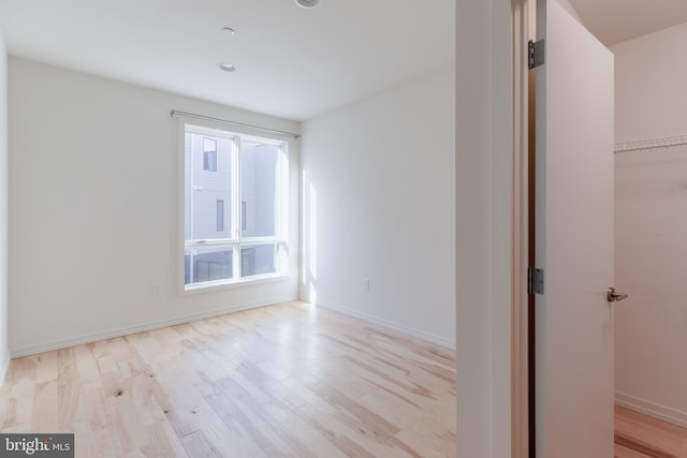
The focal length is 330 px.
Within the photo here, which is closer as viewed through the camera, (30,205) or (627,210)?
(627,210)

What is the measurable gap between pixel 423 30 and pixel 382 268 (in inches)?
93.1

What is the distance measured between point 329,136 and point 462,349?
3629 millimetres

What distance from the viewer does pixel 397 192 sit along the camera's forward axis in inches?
142

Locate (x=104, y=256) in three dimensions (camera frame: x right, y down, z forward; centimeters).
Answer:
(-246, 29, 337)

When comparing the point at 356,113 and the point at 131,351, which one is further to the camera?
the point at 356,113

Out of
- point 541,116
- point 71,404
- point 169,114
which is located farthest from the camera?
point 169,114

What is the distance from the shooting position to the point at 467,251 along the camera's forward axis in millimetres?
1288

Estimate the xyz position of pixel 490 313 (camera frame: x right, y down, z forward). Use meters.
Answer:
(0.55, 0.32, 1.22)

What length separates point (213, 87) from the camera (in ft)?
11.7

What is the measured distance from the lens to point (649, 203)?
2.18 m

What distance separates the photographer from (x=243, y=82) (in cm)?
342

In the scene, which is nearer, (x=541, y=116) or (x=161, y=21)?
(x=541, y=116)

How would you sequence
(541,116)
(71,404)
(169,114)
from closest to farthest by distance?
(541,116) < (71,404) < (169,114)

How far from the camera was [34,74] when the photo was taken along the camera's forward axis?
2980mm

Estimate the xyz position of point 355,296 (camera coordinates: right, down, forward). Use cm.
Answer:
(16, 85, 410)

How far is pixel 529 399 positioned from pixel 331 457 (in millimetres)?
1055

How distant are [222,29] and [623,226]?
3236 mm

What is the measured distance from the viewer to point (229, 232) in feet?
14.5

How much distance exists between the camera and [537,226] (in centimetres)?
124

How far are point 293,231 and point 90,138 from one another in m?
2.61

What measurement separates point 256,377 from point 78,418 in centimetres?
110

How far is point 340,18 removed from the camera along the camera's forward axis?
232 centimetres
